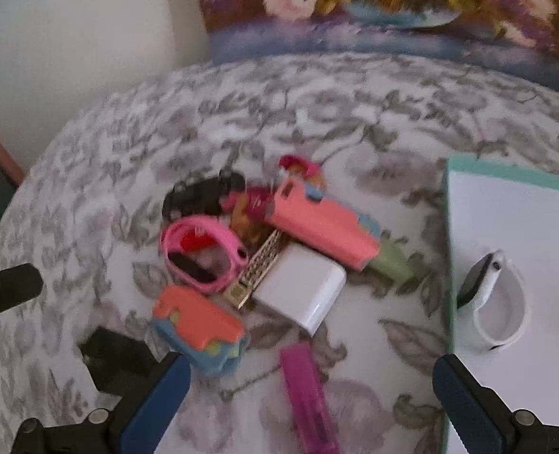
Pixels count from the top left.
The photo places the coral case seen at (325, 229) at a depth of 6.5 in.
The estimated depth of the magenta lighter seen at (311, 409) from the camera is 5.5 in.
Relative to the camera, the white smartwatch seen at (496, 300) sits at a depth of 5.8 in.
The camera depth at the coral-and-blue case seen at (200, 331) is 6.7 in.
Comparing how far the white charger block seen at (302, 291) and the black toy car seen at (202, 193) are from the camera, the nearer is the white charger block.
